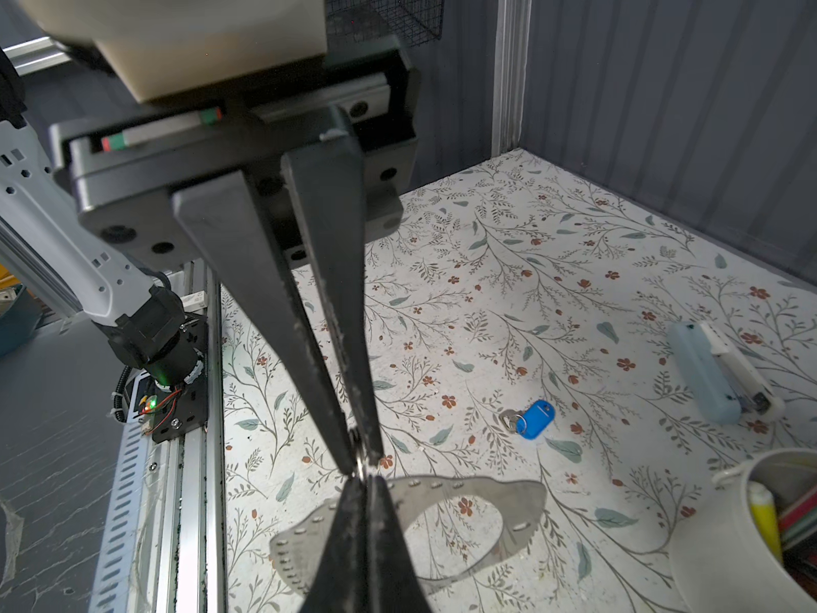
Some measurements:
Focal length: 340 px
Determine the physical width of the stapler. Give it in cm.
6.0
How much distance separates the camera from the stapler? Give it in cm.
33.5
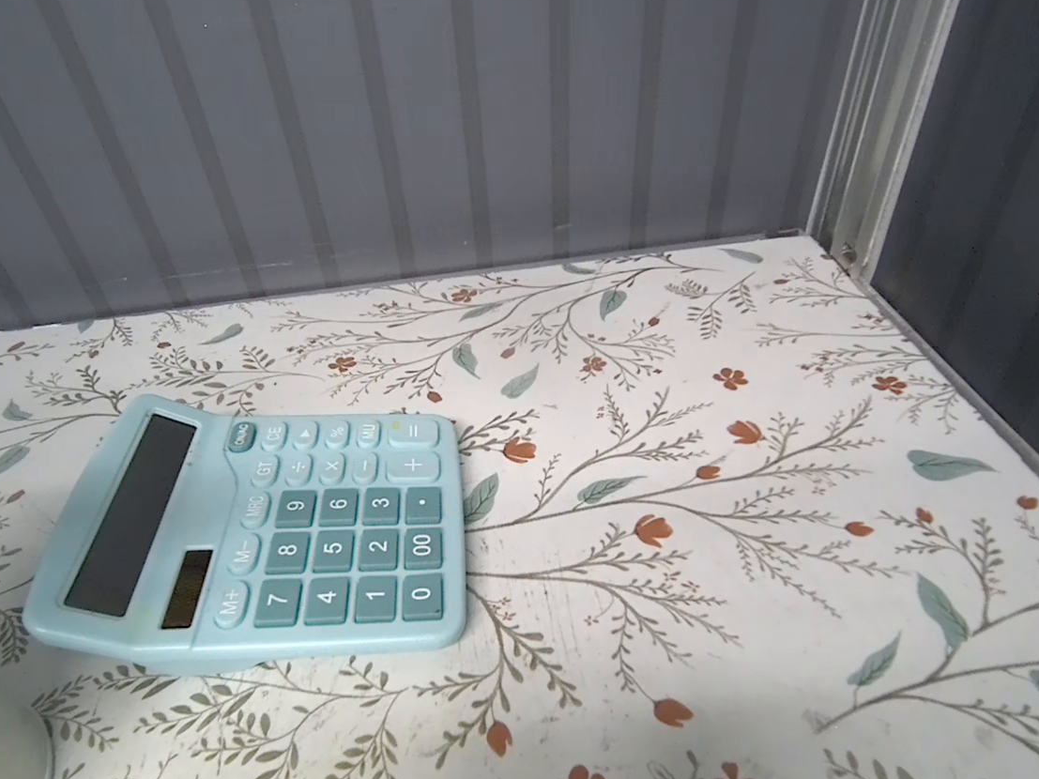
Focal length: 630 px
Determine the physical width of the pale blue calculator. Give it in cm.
14.8
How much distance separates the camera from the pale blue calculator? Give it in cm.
24.8
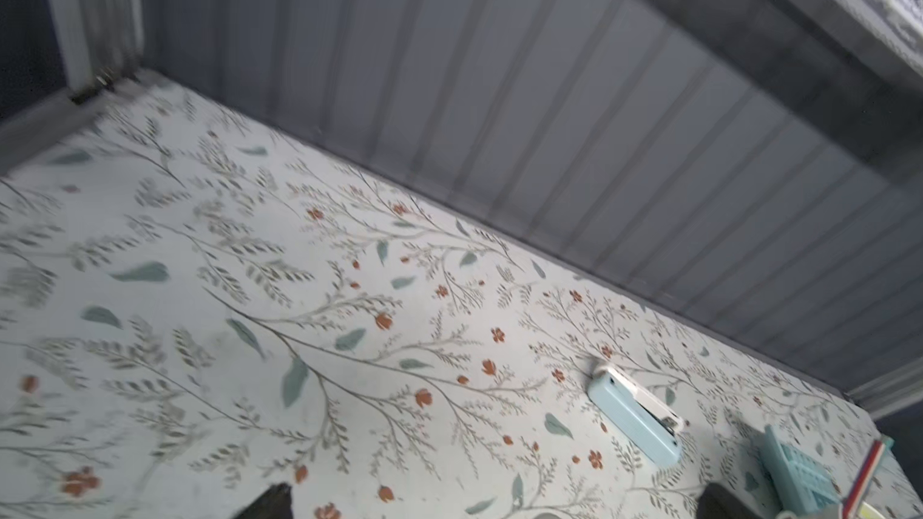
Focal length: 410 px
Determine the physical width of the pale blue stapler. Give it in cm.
5.1
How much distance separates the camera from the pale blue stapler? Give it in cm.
40.1
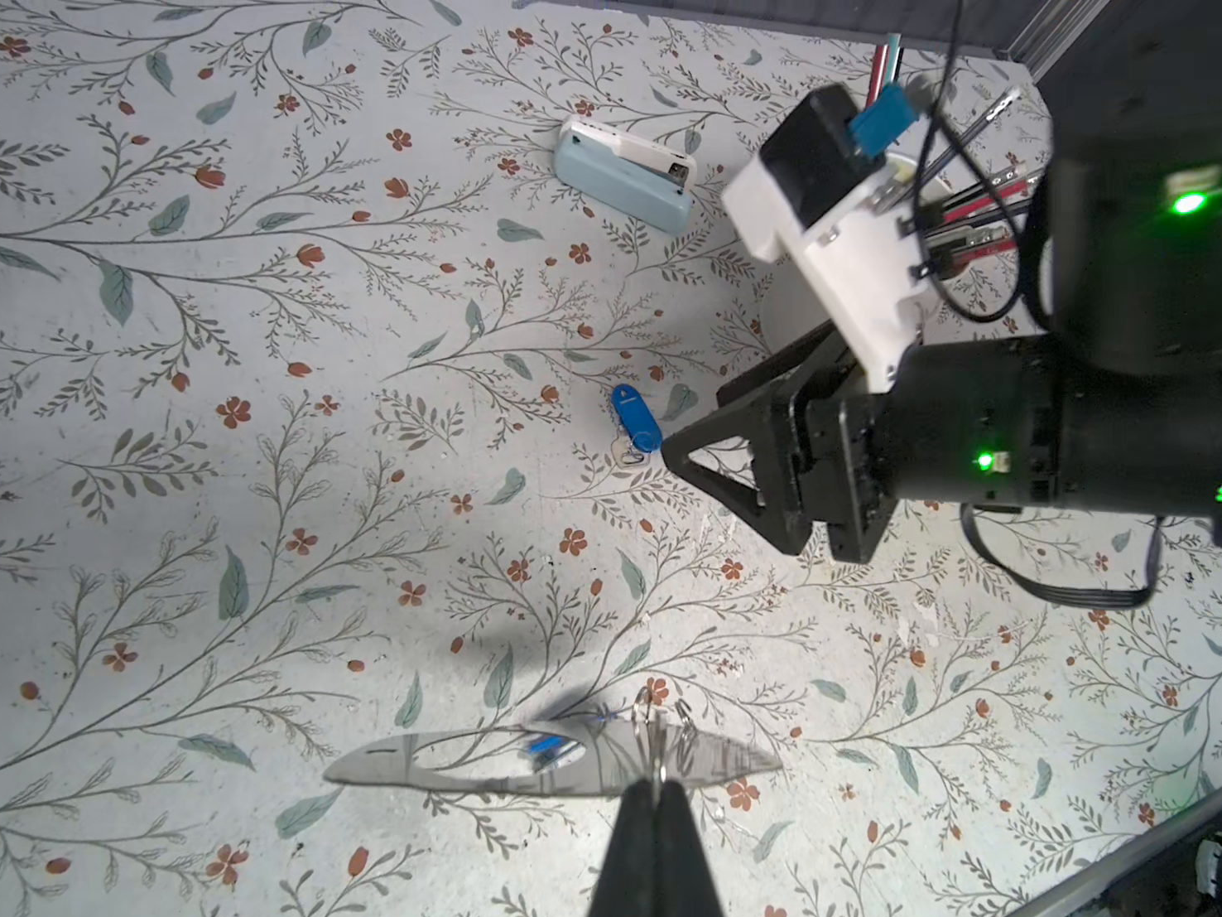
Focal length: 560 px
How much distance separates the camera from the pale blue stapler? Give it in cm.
40.3
